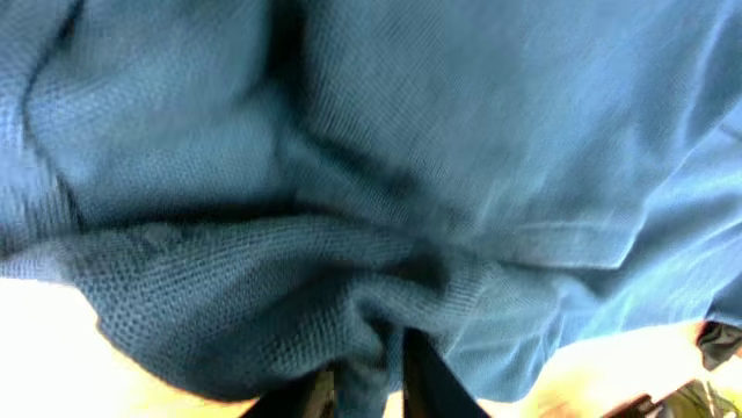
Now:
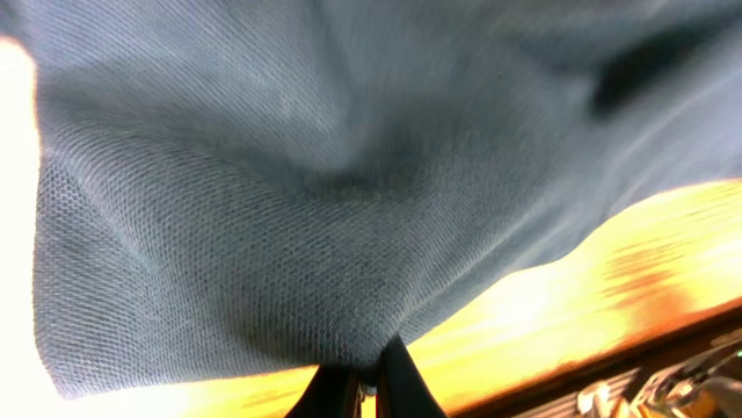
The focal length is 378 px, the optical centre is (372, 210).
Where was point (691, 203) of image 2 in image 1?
[591, 350]
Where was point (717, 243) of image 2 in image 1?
[602, 375]
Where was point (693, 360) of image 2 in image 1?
out of view
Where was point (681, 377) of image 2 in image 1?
out of view
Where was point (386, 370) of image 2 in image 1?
on the gripper
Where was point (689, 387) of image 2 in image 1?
out of view
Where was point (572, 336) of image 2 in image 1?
out of view
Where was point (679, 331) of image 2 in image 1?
out of view
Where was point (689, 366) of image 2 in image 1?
out of view
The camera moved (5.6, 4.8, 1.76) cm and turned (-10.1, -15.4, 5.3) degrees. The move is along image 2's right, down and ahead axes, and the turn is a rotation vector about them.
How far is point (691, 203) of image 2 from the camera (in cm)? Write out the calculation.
Same point in image 1: (591, 350)
Lens distortion: small
With the camera's turn undone = (591, 350) rotated by (10.1, 15.4, -5.3) degrees = (752, 272)
Parallax in y = 272 - 203 = 69 px
Pixels from centre = 272 - 210 = 62 px
Depth = (focal length * move down - pixels from centre * move ahead) / parallax = (378 * 4.8 - 62 * 1.76) / 69 = (1814.4 - 109.12) / 69 = 1705.28 / 69 = 24.7 cm
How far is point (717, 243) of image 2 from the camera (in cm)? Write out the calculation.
Same point in image 1: (602, 375)
Lens distortion: small
With the camera's turn undone = (602, 375) rotated by (10.1, 15.4, -5.3) degrees = (766, 299)
Parallax in y = 299 - 243 = 56 px
Pixels from centre = 299 - 210 = 89 px
Depth = (focal length * move down - pixels from centre * move ahead) / parallax = (378 * 4.8 - 89 * 1.76) / 56 = (1814.4 - 156.64) / 56 = 1657.76 / 56 = 29.6 cm
